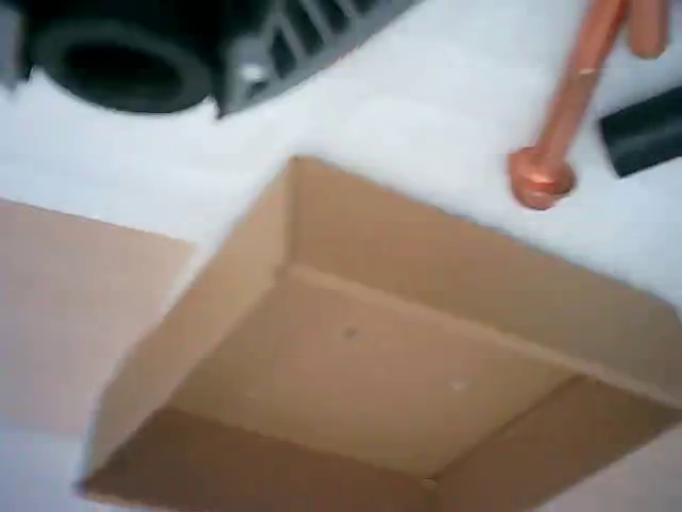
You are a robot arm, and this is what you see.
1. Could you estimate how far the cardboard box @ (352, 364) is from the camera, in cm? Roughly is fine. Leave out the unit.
37
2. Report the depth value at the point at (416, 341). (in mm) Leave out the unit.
354
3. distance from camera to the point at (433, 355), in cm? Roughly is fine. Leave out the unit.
36
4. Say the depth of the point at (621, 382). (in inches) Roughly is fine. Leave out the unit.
10
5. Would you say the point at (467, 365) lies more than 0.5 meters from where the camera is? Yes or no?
No
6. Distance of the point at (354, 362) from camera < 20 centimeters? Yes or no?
No
